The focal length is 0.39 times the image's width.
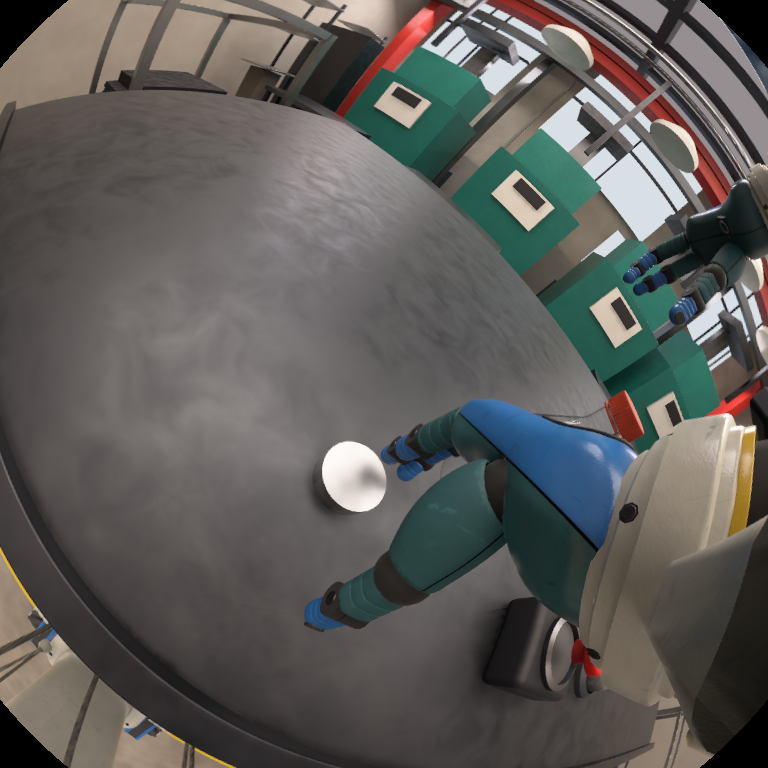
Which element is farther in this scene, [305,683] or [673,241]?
[673,241]

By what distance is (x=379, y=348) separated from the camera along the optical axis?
319 millimetres

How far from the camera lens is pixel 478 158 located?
3521mm

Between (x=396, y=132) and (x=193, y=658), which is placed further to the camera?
(x=396, y=132)

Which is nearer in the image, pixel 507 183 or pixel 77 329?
pixel 77 329

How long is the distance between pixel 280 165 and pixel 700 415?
15.081ft

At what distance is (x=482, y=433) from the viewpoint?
10.0 centimetres

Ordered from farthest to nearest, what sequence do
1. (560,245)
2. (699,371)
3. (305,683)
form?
(560,245)
(699,371)
(305,683)

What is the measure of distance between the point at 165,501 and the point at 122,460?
0.037m

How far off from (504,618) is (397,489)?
0.601 ft

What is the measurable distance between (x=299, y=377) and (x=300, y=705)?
247 mm

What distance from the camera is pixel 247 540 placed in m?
0.153

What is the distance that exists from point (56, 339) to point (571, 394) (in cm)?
95.5

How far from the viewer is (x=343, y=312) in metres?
0.314

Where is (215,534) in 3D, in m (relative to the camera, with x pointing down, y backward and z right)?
(0.090, -0.143, -0.100)

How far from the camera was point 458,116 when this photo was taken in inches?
86.28

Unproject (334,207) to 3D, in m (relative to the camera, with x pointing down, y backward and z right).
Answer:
(-0.300, -0.444, -0.084)

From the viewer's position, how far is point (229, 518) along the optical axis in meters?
0.154

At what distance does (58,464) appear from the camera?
0.096 meters

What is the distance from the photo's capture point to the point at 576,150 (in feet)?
7.406

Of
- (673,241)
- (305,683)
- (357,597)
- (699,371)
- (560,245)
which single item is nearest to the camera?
(357,597)

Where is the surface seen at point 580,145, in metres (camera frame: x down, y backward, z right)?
(-2.828, -2.194, 2.330)

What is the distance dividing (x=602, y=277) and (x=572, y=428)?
11.182 ft
